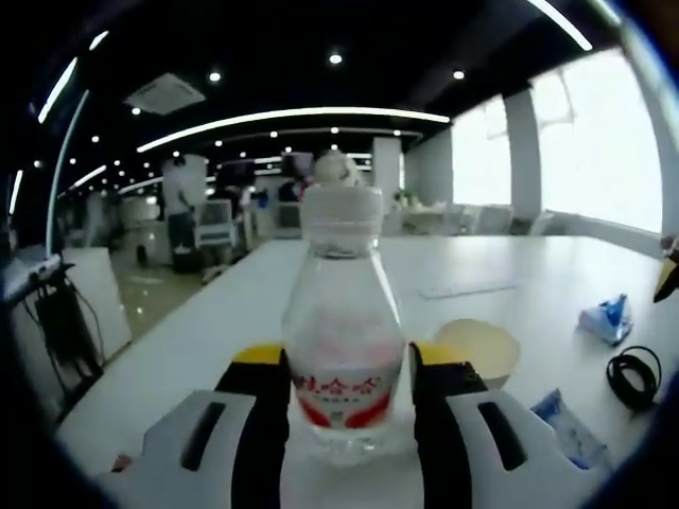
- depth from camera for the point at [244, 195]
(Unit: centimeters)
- 305.8 cm or so.
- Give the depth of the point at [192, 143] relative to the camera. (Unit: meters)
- I'd say 4.093 m.
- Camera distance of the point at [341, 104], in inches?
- The point at [341, 104] sits about 140.2 in away.
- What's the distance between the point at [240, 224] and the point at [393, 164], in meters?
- I get 3.985 m.
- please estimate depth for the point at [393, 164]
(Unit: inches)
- The camera is 213.6 in from the point at [393, 164].
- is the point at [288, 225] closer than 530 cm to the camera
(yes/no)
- yes
